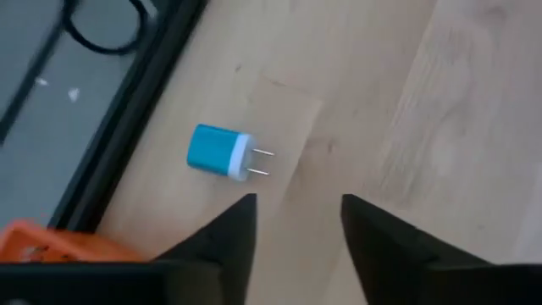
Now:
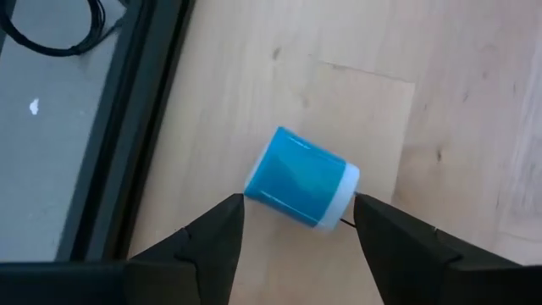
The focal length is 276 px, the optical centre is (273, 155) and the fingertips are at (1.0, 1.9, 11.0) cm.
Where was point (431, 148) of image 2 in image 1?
[325, 142]
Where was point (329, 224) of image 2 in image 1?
[234, 172]
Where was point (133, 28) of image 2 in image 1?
[152, 40]
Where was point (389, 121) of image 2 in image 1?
[301, 121]
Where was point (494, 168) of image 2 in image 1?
[365, 161]
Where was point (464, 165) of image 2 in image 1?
[345, 157]
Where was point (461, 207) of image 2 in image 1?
[339, 184]
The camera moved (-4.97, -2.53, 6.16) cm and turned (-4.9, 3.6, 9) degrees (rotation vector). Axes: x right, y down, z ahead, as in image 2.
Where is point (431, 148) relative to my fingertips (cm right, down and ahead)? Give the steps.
Same point in image 1: (325, 142)
Lens distortion: small
Corrected for the turn = (325, 142) rotated by (4.9, -3.6, -9) degrees = (303, 112)
Parallax in x = 303 - 431 = -128 px
Pixels from centre = 303 - 273 = 30 px
Depth = (focal length * move right - pixels from centre * move ahead) / parallax = (276 * (-4.97) - 30 * 6.16) / (-128) = (-1371.72 - 184.8) / (-128) = -1556.52 / (-128) = 12.2 cm
Right of the camera = (x - centre x) * depth / focal length = (431 - 273) * 12.2 / 276 = 7.0 cm
Down from the camera = (y - centre y) * depth / focal length = (148 - 155) * 12.2 / 276 = -0.3 cm
Offset = (right, down, depth) - fingertips = (7.0, -0.3, 12.2) - (1.0, 1.9, 11.0) = (6.0, -2.2, 1.2) cm
Between the fingers? no
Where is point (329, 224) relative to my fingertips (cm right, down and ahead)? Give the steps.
Same point in image 1: (234, 172)
Lens distortion: small
Corrected for the turn = (234, 172) rotated by (4.9, -3.6, -9) degrees = (218, 156)
Parallax in x = 218 - 329 = -111 px
Pixels from centre = 218 - 273 = -55 px
Depth = (focal length * move right - pixels from centre * move ahead) / parallax = (276 * (-4.97) - (-55) * 6.16) / (-111) = (-1371.72 - (-338.8)) / (-111) = -1032.92 / (-111) = 9.3 cm
Right of the camera = (x - centre x) * depth / focal length = (329 - 273) * 9.3 / 276 = 1.9 cm
Down from the camera = (y - centre y) * depth / focal length = (224 - 155) * 9.3 / 276 = 2.3 cm
Offset = (right, down, depth) - fingertips = (1.9, 2.3, 9.3) - (1.0, 1.9, 11.0) = (0.9, 0.4, -1.7) cm
Between the fingers? yes
